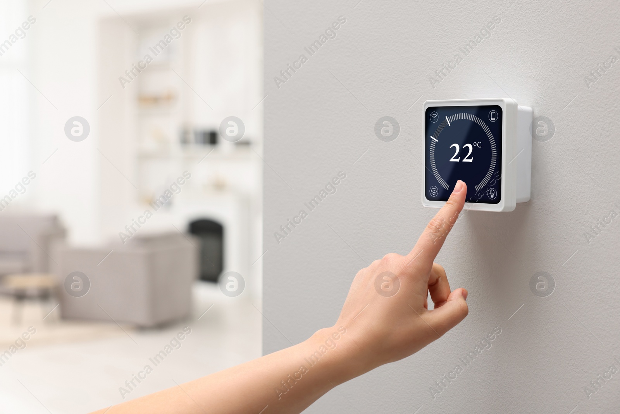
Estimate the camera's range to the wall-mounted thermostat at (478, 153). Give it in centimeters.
61.6
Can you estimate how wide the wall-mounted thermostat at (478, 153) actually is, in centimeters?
9.0
